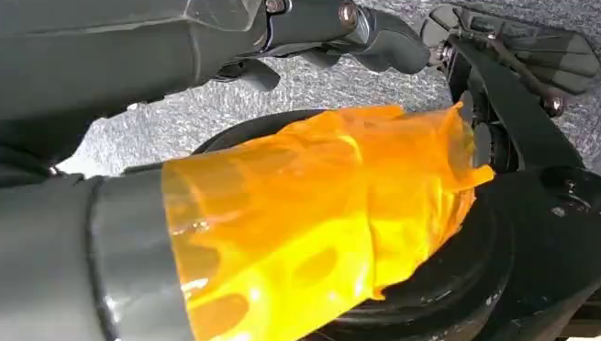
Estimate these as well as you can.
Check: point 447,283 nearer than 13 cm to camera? yes
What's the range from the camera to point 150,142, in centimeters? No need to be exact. 120 cm, roughly.
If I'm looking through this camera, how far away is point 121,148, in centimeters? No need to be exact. 131 cm from the camera.
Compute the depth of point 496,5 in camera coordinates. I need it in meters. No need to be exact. It's roughly 0.53 m from the lens.
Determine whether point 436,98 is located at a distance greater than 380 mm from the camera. yes
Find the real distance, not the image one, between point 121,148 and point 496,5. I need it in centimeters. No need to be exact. Looks like 117 cm.
